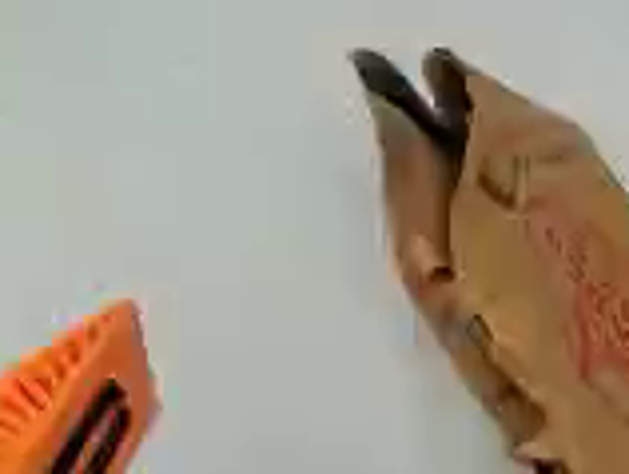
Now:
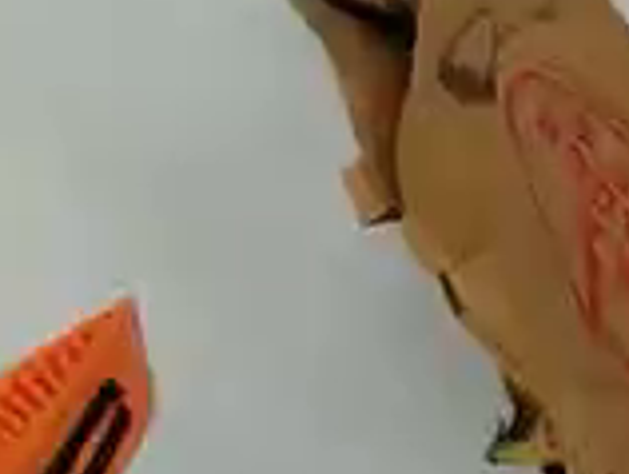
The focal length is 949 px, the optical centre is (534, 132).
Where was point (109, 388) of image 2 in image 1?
on the gripper
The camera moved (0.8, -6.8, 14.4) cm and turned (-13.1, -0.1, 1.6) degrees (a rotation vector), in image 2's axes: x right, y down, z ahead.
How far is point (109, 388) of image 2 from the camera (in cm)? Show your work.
Match in image 1: it moves with the camera, so can't triangulate
Depth by eye ≈ 16.5 cm
